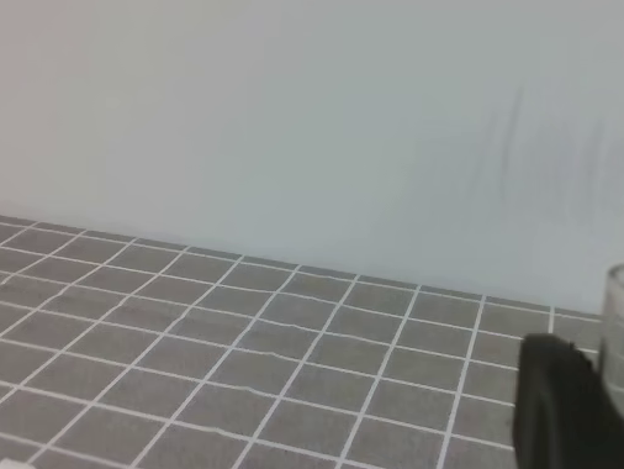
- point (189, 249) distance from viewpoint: 61.5 cm
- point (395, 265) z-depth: 57.4 cm
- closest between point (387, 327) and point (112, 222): point (387, 327)
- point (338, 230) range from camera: 57.8 cm
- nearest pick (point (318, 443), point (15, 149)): point (318, 443)
